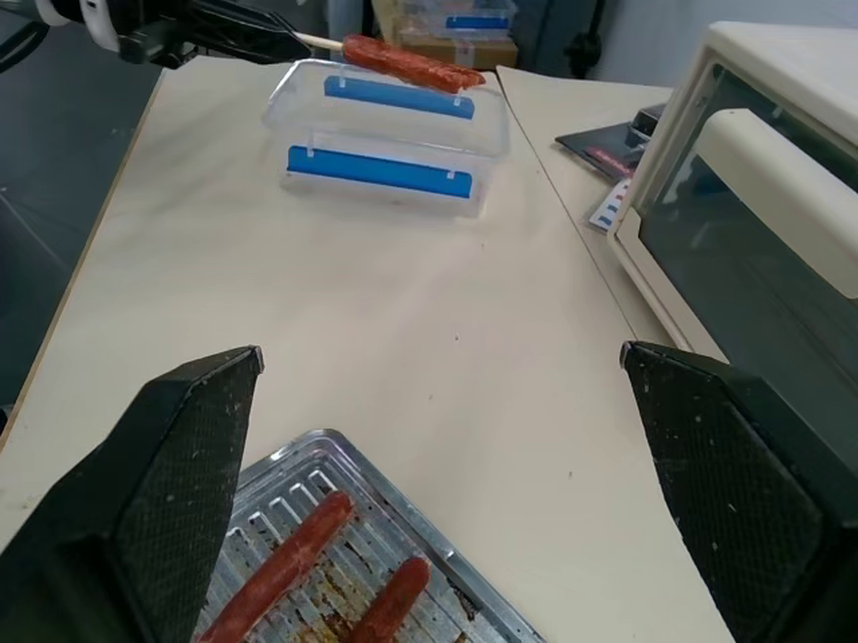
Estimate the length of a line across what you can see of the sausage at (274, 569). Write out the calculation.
Actual span: about 1.6 cm
Edges: (265, 561), (292, 586)
Span in the image = sqrt((292 - 265)^2 + (586 - 561)^2) = 37 px
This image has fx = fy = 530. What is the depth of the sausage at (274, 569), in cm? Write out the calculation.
Depth = focal length * actual span / span in the image = 530 * 1.6 / 37 = 22.9 cm
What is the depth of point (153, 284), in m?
0.35
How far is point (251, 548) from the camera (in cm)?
24.3
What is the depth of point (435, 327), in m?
0.37
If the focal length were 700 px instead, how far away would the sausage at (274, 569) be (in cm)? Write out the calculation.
Depth = focal length * actual span / span in the image = 700 * 1.6 / 37 = 30.3 cm
